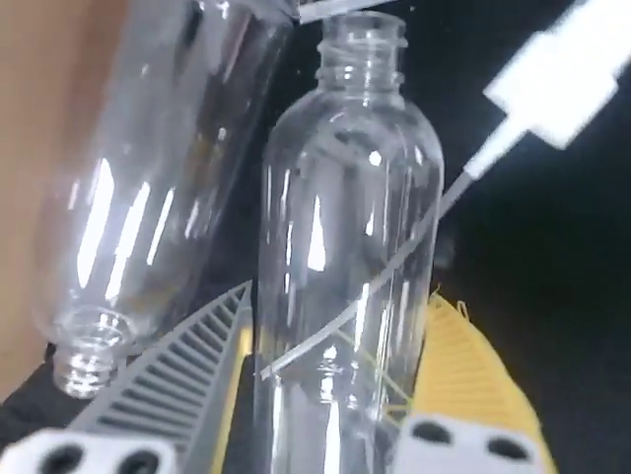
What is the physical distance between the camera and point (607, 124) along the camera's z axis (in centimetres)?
12.4

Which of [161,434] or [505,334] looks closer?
[161,434]

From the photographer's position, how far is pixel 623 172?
0.127m

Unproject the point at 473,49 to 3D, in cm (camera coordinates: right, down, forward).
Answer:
(4.6, -4.9, 12.2)

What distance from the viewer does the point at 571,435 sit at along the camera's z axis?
0.491 ft

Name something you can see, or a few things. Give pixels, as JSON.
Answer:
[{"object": "clear bottle", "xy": [346, 197]}]

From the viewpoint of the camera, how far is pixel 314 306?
4.06 inches

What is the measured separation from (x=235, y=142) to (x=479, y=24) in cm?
7.5

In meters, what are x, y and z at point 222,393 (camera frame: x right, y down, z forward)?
(-0.018, 0.035, 0.097)

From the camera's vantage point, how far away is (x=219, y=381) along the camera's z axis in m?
0.097

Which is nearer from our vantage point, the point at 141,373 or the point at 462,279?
the point at 141,373

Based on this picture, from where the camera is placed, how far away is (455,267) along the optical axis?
0.456 feet

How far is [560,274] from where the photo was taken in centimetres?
13.6

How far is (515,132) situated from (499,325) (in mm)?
59

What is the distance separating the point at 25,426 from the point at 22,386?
0.73 inches

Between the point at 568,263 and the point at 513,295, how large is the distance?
0.018 m

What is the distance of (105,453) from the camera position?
2.78 inches

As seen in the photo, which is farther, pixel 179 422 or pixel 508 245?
pixel 508 245
